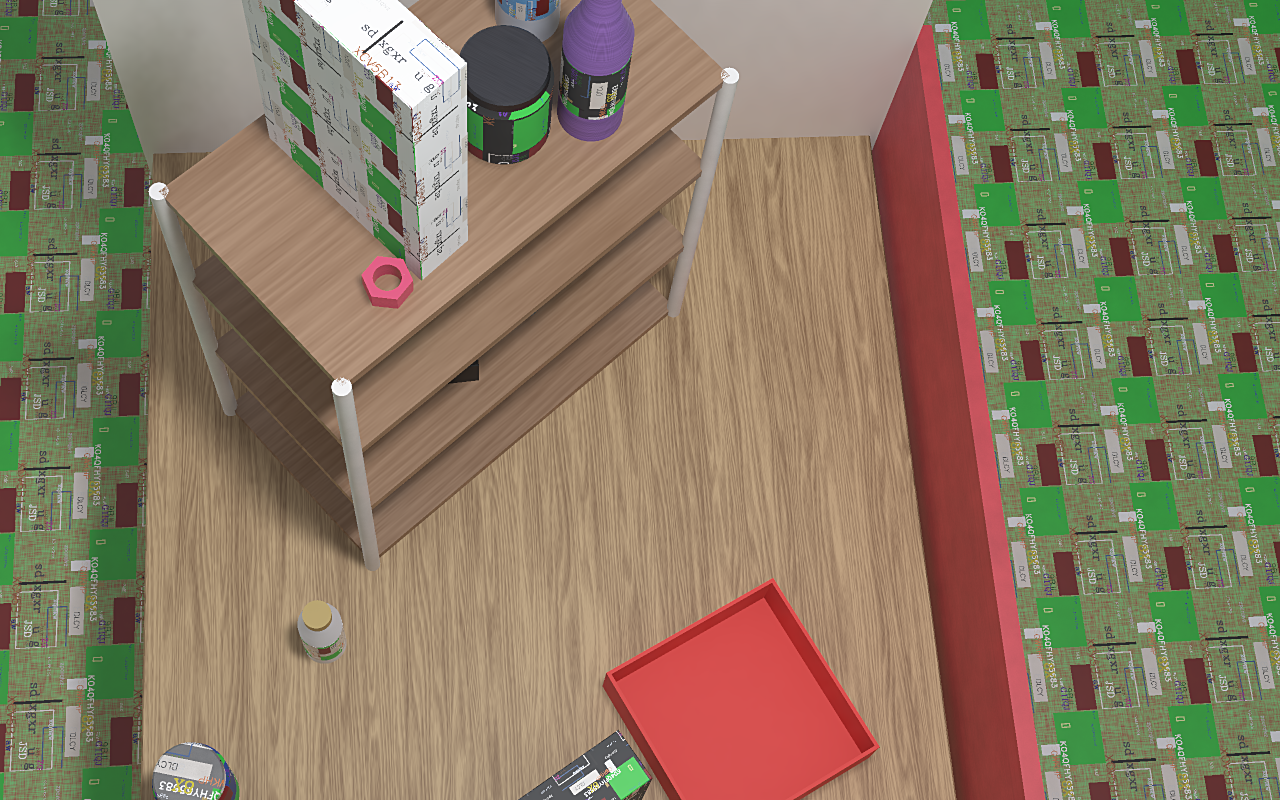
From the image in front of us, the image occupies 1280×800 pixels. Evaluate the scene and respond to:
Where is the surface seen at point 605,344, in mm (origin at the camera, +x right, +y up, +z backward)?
(-40, 65, -2233)

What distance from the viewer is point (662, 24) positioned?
1780mm

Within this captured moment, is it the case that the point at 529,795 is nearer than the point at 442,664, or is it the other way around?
the point at 529,795

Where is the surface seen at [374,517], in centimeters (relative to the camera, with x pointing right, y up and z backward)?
(-29.7, -13.1, -213.5)

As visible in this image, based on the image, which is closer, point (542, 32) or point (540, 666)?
point (542, 32)

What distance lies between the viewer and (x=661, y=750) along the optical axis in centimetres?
207.7

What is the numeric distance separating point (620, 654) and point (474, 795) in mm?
221

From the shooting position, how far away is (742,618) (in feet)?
7.013

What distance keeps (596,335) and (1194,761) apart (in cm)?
117.7

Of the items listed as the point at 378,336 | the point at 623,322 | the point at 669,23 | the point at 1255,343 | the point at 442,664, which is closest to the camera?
the point at 378,336

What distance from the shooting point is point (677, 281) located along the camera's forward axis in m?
2.174

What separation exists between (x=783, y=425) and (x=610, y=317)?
23.9 centimetres

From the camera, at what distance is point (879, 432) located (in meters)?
2.235

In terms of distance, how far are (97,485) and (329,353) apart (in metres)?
1.280

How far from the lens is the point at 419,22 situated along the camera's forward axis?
1413 mm

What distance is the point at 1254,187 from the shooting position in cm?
313.0

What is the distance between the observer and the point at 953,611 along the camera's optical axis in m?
2.109
